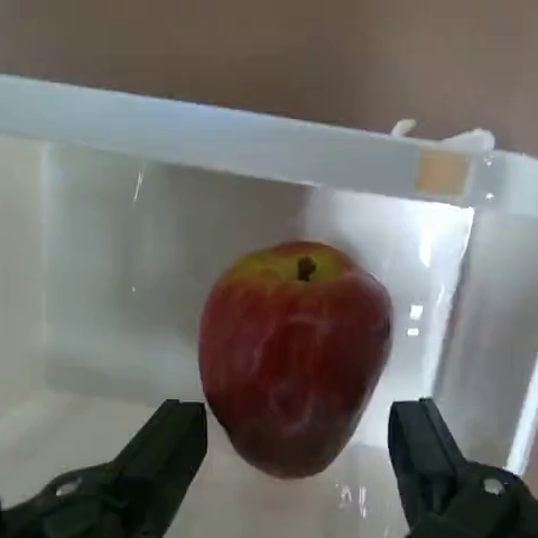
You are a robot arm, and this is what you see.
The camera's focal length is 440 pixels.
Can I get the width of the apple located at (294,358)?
Approximately 6.4 centimetres.
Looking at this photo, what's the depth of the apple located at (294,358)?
The camera is 13.0 centimetres from the apple located at (294,358).
